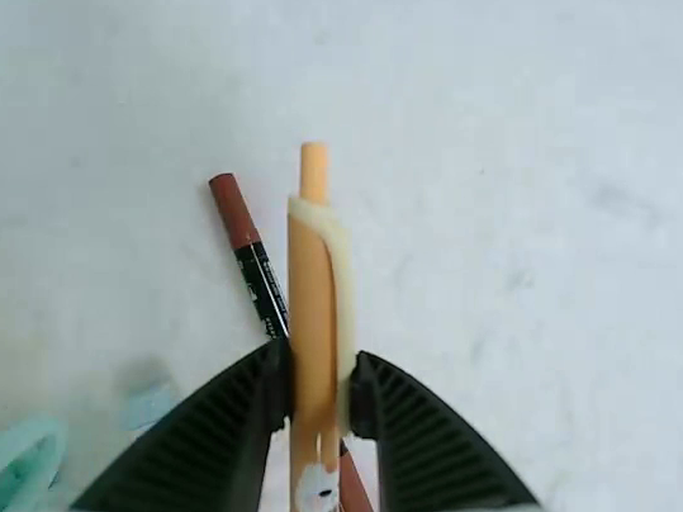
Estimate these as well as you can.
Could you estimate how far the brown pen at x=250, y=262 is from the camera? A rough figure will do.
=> 0.21 m
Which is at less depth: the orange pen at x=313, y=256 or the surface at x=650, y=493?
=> The orange pen at x=313, y=256
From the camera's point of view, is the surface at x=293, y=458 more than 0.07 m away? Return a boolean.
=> True
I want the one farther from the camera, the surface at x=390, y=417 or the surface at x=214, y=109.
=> The surface at x=214, y=109
